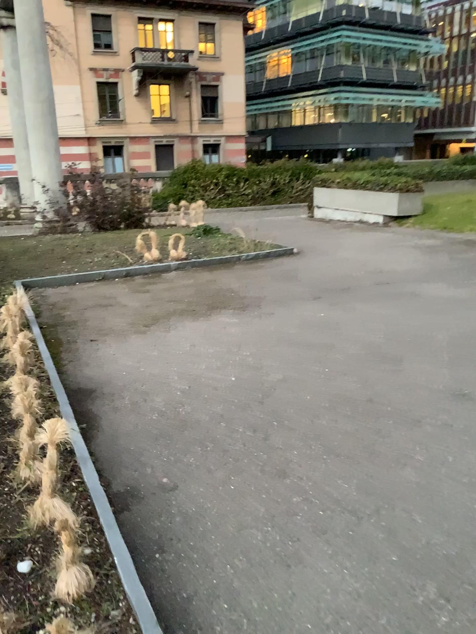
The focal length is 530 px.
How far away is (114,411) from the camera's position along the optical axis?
10.00 feet

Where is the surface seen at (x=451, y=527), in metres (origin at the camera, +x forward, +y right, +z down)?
(2.05, 0.84, 0.85)

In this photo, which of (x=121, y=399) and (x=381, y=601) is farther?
(x=121, y=399)

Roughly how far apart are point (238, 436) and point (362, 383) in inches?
37.8

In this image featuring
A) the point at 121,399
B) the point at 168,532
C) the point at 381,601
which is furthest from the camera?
the point at 121,399

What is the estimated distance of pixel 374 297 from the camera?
16.3 feet

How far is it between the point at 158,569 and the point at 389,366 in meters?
2.15

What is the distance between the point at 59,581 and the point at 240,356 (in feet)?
7.08

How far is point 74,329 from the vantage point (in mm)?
4406

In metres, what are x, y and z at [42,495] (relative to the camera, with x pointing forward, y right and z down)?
(2.09, -0.77, 0.74)

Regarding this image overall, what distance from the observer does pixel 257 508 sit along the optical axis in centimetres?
221

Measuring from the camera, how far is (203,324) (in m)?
4.44

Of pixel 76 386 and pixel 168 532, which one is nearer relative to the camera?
pixel 168 532

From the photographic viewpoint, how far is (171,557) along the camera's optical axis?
1952 mm

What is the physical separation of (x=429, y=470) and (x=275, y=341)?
1779mm

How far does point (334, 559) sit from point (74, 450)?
116 cm

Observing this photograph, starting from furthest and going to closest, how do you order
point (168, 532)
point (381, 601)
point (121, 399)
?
point (121, 399), point (168, 532), point (381, 601)

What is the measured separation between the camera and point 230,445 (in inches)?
105

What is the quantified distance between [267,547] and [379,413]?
119 cm

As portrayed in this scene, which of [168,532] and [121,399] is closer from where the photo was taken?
[168,532]

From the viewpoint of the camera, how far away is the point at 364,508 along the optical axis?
218 centimetres

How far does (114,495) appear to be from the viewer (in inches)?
90.0

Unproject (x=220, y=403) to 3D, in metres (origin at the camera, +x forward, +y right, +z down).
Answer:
(3.10, -0.10, 0.55)
